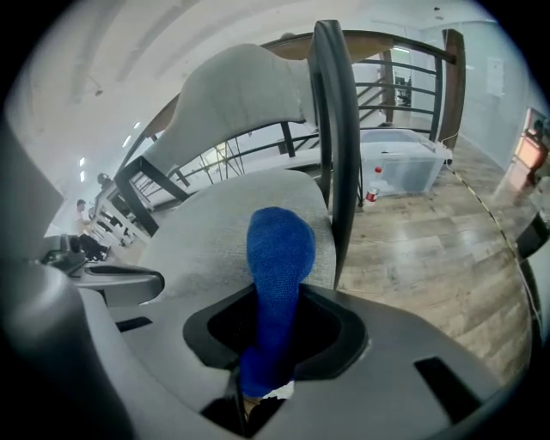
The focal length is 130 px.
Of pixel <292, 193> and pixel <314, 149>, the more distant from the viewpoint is pixel <314, 149>.
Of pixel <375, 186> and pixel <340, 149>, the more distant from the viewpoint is pixel <375, 186>.
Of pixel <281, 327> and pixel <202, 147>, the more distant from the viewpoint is pixel <202, 147>.
